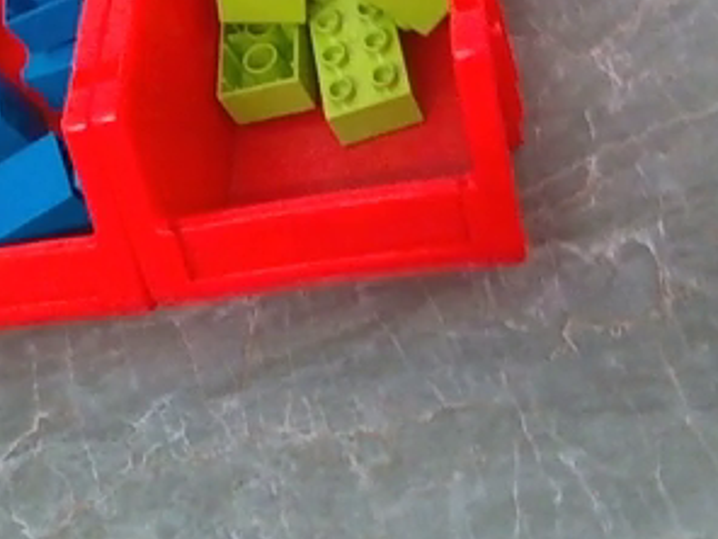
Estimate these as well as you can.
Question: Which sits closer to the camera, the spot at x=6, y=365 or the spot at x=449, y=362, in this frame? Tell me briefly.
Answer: Looks like the spot at x=449, y=362.

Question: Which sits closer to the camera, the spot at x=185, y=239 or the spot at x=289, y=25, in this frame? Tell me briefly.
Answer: Looks like the spot at x=185, y=239.

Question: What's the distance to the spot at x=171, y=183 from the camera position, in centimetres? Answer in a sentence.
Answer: I'd say 30.7 cm.

